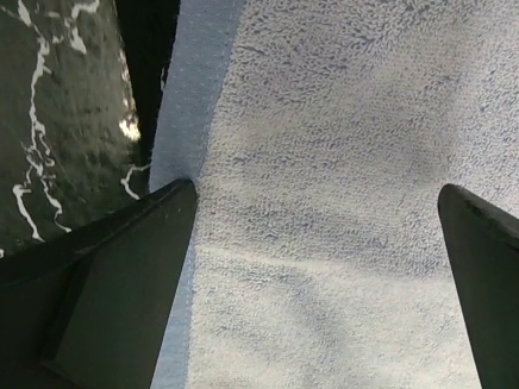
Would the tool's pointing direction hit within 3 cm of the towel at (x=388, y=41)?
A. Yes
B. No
B
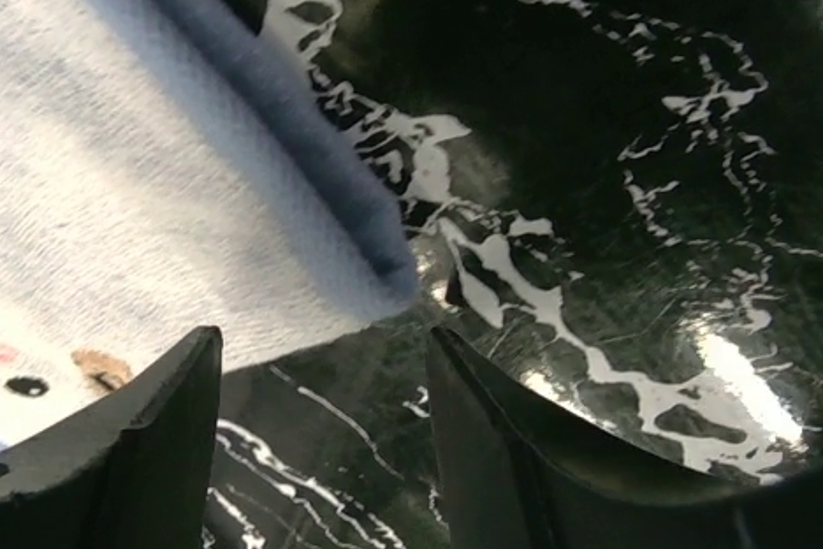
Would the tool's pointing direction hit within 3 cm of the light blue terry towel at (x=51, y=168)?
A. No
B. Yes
A
